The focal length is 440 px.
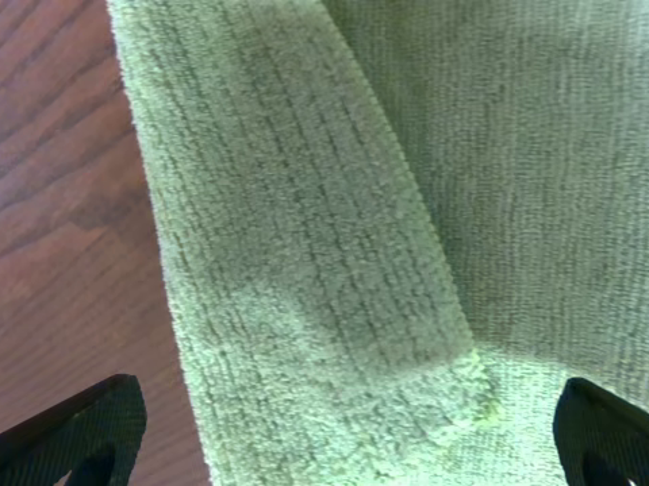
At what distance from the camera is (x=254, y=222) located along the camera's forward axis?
12.1cm

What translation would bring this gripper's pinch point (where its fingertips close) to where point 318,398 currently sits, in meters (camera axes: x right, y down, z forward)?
(-0.005, 0.007, 0.020)

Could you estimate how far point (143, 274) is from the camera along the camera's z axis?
0.502 ft

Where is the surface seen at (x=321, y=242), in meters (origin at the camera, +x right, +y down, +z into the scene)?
(-0.001, 0.000, 0.114)

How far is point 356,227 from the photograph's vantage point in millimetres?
112

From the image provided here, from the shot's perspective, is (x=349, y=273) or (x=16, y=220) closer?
(x=349, y=273)

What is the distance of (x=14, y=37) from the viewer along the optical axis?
15.7 centimetres

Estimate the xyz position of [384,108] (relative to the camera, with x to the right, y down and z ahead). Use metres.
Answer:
(0.016, -0.036, 0.118)

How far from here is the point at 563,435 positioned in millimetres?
90

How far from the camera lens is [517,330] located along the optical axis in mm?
115

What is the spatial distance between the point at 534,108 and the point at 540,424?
0.276 feet

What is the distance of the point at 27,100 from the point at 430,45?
0.459 feet

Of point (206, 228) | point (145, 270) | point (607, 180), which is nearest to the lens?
point (607, 180)

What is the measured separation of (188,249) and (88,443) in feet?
0.187

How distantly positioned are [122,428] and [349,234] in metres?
0.066

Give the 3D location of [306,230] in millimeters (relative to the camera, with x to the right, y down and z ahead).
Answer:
(-5, -3, 116)

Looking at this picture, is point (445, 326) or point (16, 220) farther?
point (16, 220)

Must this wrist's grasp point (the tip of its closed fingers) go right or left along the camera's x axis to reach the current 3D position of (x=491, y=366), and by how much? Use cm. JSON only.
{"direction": "right", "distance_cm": 4.2}

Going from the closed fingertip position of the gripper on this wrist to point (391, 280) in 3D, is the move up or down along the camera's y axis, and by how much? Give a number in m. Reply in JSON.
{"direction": "up", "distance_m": 0.025}

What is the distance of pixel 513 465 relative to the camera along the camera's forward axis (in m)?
0.120

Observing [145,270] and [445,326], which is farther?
[145,270]

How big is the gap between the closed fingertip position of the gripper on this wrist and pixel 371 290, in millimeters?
28

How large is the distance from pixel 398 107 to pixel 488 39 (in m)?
0.028

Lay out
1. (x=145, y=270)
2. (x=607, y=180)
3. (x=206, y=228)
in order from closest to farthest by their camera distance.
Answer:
(x=607, y=180) → (x=206, y=228) → (x=145, y=270)

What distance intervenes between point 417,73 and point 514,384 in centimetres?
8.8

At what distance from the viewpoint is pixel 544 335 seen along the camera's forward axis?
0.113m

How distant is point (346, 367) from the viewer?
0.112 metres
